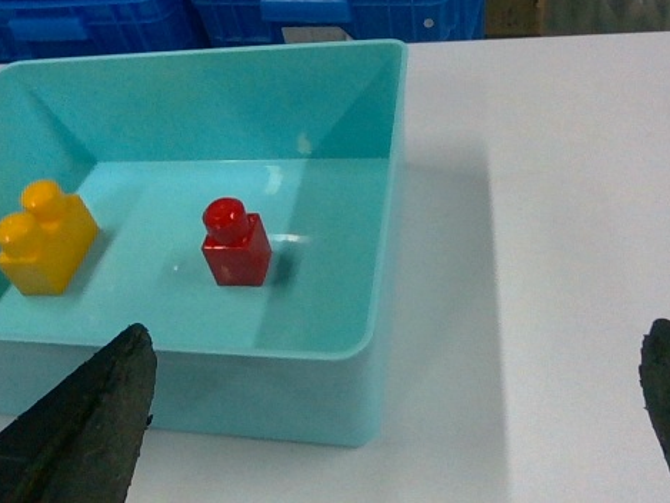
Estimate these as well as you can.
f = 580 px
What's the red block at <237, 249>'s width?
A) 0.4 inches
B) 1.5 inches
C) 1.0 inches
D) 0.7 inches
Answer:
B
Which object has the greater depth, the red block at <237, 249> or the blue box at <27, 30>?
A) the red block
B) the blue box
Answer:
B
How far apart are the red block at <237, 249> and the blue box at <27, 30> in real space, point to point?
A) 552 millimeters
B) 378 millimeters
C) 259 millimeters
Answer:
A
